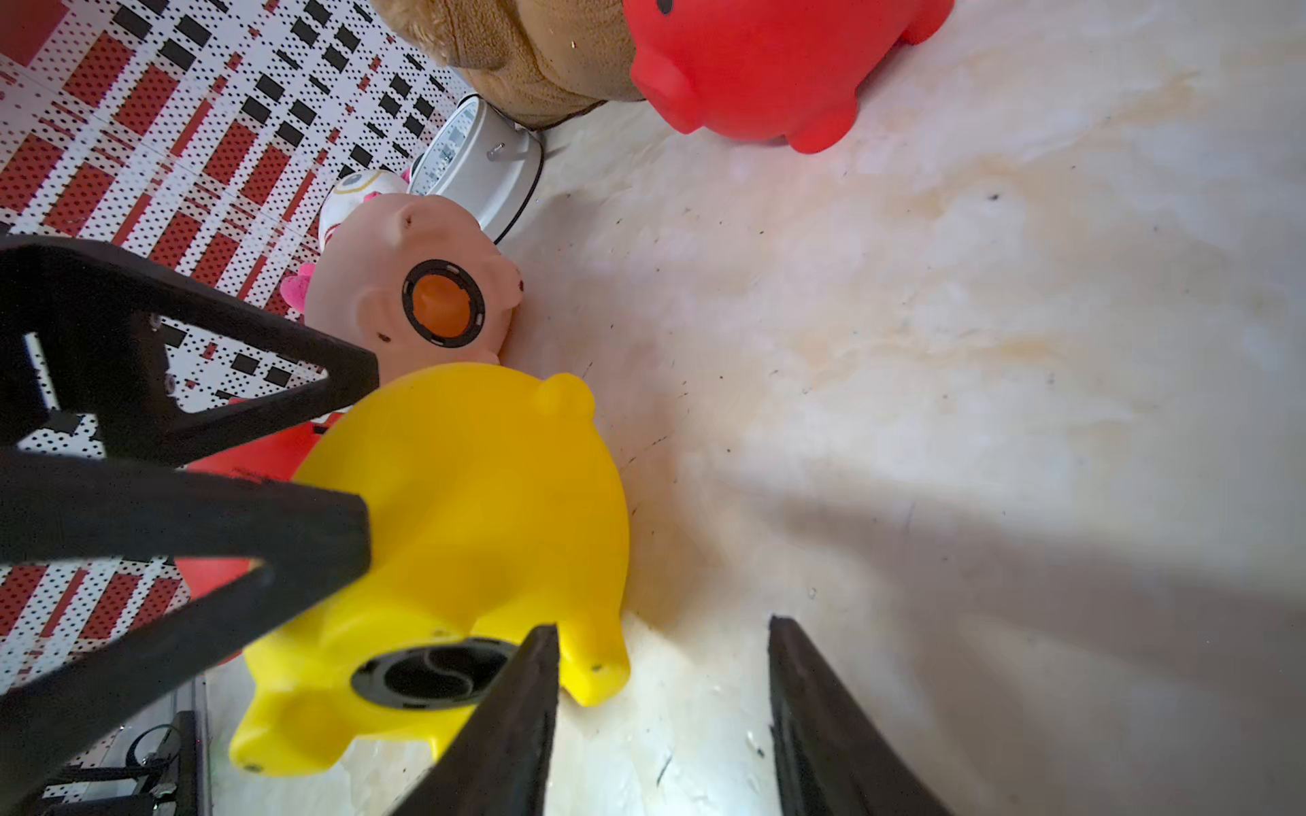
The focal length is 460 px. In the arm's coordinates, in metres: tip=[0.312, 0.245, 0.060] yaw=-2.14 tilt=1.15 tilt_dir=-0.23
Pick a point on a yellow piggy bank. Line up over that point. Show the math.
Yellow piggy bank: at (469, 451)
Going straight down, the gripper lands at: (765, 678)
Error right in the image ≈ -0.036 m
Error up in the image ≈ 0.043 m
Image right, in the arm's axes = (cos(yaw), sin(yaw)) = (cos(-2.14), sin(-2.14)) = (-0.539, -0.842)
Image up, in the arm's axes = (-sin(yaw), cos(yaw)) = (0.842, -0.539)
Move = error right × image right + error up × image up = -0.036 × (-0.539, -0.842) + 0.043 × (0.842, -0.539) = (0.056, 0.007) m
Goal = tip + move = (0.312, 0.245) + (0.056, 0.007) = (0.368, 0.252) m
Distance to move = √(0.056² + 0.007²) = 0.056 m
Lined up before moving (within 0.02 m)? 0.056 ≥ 0.02, so no
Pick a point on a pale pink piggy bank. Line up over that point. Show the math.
Pale pink piggy bank: at (415, 290)
Going straight down, the gripper lands at: (765, 678)
Error right in the image ≈ -0.138 m
Error up in the image ≈ 0.162 m
Image right, in the arm's axes = (cos(yaw), sin(yaw)) = (cos(-2.14), sin(-2.14)) = (-0.539, -0.842)
Image up, in the arm's axes = (-sin(yaw), cos(yaw)) = (0.842, -0.539)
Move = error right × image right + error up × image up = -0.138 × (-0.539, -0.842) + 0.162 × (0.842, -0.539) = (0.211, 0.029) m
Goal = tip + move = (0.312, 0.245) + (0.211, 0.029) = (0.523, 0.274) m
Distance to move = √(0.211² + 0.029²) = 0.213 m
Lined up before moving (within 0.02 m)? 0.213 ≥ 0.02, so no
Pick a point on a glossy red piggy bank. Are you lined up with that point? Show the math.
Glossy red piggy bank: at (755, 69)
Going straight down, the gripper lands at: (765, 678)
Error right in the image ≈ 0.046 m (as if seen from straight overhead; perspective puts the point's pixel left of the landing spot)
Error up in the image ≈ 0.162 m
Image right, in the arm's axes = (cos(yaw), sin(yaw)) = (cos(-2.14), sin(-2.14)) = (-0.539, -0.842)
Image up, in the arm's axes = (-sin(yaw), cos(yaw)) = (0.842, -0.539)
Move = error right × image right + error up × image up = 0.046 × (-0.539, -0.842) + 0.162 × (0.842, -0.539) = (0.112, -0.126) m
Goal = tip + move = (0.312, 0.245) + (0.112, -0.126) = (0.424, 0.119) m
Distance to move = √(0.112² + (-0.126)²) = 0.169 m
Lined up (within 0.02 m)? 0.169 ≥ 0.02, so no
